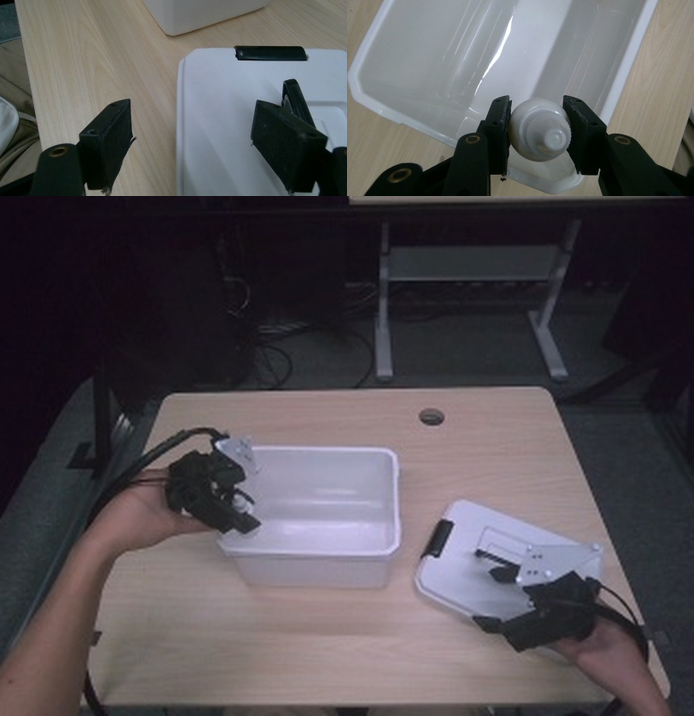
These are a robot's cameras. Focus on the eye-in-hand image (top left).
which one is more distant the spot at (57,150) or the black latch located at (269,53) the black latch located at (269,53)
between the spot at (286,19) and the spot at (160,160) which is further from camera the spot at (286,19)
depth of the spot at (66,27) relative to the spot at (167,93), how much more about 4.7 centimeters
Would the spot at (186,79) be farther from the viewpoint than the spot at (216,136)? Yes or no? yes
